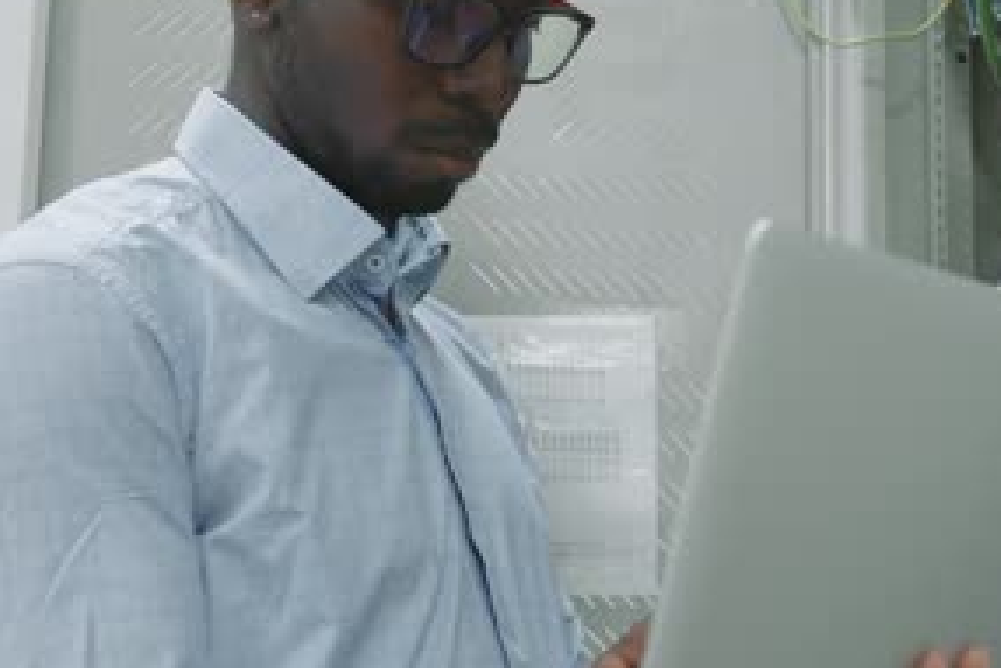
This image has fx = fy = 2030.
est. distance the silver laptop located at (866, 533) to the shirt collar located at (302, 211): 442 mm.
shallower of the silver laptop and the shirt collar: The silver laptop.
